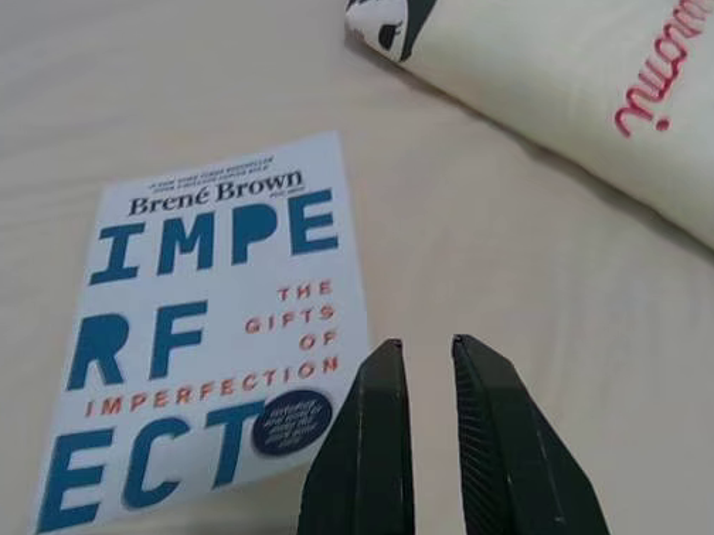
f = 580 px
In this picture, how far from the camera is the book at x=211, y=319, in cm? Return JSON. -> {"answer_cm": 26.9}
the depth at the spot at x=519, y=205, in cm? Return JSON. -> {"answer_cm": 36.0}
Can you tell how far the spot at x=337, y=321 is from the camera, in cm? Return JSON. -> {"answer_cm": 26.3}
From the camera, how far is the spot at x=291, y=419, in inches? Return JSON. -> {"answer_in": 9.1}
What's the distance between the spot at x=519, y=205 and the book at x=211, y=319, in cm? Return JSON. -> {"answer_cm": 20.3}
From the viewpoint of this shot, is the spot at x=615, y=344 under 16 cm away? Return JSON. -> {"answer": false}
